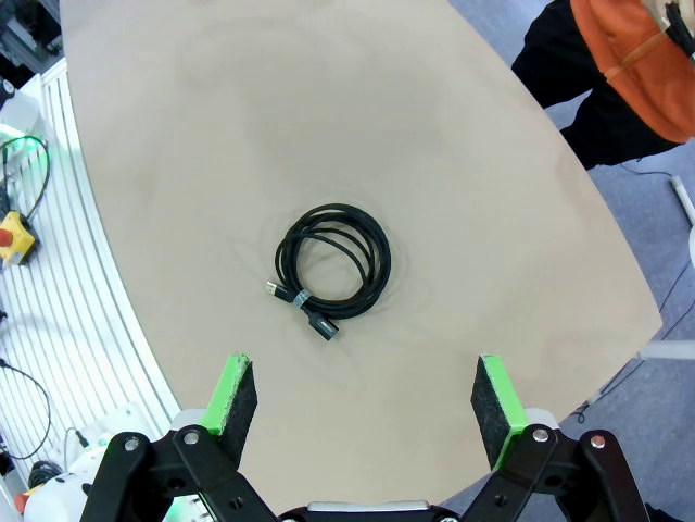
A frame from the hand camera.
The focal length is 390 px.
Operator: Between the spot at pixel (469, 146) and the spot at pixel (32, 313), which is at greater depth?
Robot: the spot at pixel (32, 313)
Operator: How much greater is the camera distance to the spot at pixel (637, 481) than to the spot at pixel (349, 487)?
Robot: ~75.2 centimeters
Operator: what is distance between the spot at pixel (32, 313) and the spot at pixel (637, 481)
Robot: ~207.0 centimeters
